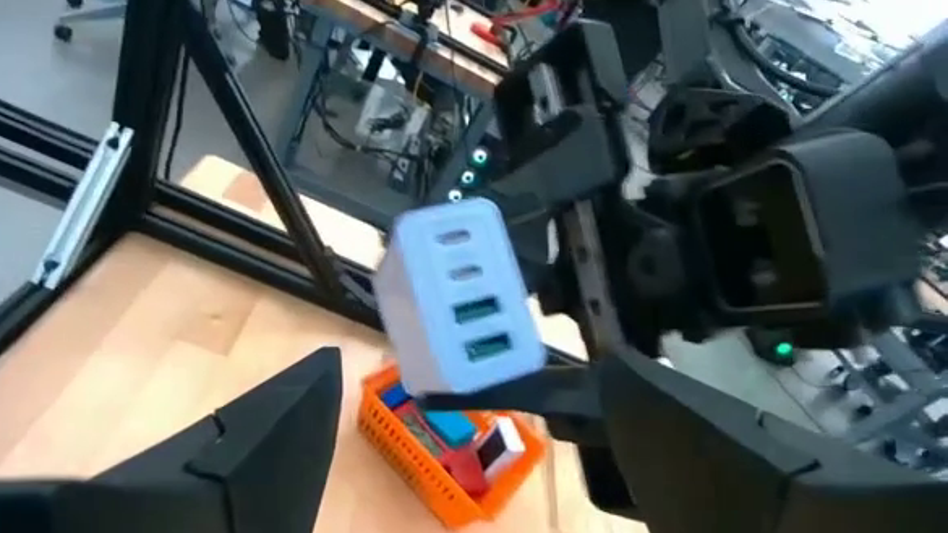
Picture-wise, does getting the white charger block located at (459, 326) to the blue charger block located at (452, 426) require moving it down or up?
=> down
What depth direction, closer to the camera or farther from it, takes the blue charger block located at (452, 426) to the white charger block located at (459, 326)?
=> closer
